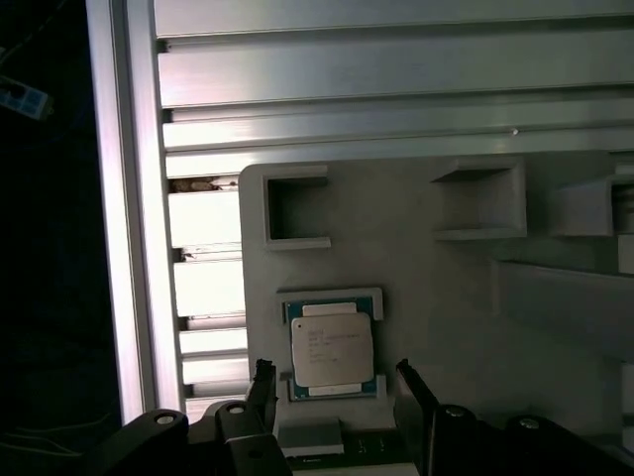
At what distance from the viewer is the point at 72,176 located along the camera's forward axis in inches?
40.63

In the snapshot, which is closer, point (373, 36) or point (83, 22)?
point (373, 36)

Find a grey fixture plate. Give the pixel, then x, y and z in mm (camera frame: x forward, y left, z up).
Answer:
[436, 288], at (223, -69, -24)

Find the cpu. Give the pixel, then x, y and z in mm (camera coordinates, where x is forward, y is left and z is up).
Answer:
[332, 353], at (208, -9, -57)

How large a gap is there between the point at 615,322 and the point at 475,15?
0.600 feet

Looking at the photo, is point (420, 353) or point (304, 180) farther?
point (420, 353)

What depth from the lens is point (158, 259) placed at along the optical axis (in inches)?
8.87

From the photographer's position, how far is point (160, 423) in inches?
3.77

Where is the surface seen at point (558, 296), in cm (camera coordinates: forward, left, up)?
(16.8, -10.5, -2.2)

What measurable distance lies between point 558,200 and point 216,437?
213mm

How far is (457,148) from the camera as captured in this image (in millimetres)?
228

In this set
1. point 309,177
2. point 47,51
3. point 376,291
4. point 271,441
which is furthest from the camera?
point 47,51

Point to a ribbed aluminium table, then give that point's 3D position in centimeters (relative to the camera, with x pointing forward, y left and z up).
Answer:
[396, 80], at (22.5, -4.7, 9.5)

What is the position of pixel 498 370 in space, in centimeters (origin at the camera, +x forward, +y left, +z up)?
(22.6, -10.7, -7.3)

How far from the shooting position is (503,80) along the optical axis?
226 millimetres

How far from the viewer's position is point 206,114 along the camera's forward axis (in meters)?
0.225

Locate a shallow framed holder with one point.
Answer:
(369, 298)

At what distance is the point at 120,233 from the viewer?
0.731 ft

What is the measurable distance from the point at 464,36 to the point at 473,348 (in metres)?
0.180

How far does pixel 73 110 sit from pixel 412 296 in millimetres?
1131

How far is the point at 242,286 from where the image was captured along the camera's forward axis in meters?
0.226
